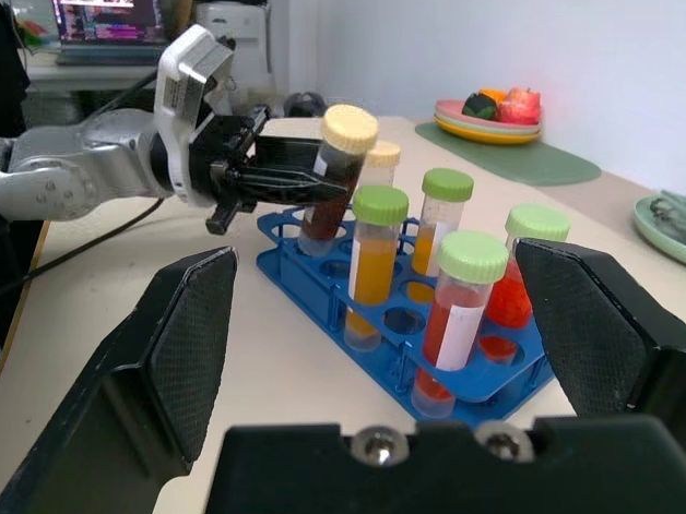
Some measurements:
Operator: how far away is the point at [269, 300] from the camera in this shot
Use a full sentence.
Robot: In camera coordinates, the point at [269, 300] has a depth of 34.9 cm.
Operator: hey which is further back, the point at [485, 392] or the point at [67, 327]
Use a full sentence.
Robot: Checking the point at [485, 392] against the point at [67, 327], the farther from the camera turns out to be the point at [67, 327].
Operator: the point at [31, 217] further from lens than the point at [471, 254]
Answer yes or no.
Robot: yes
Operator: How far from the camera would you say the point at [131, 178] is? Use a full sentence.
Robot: The point at [131, 178] appears at a camera distance of 30.7 cm.
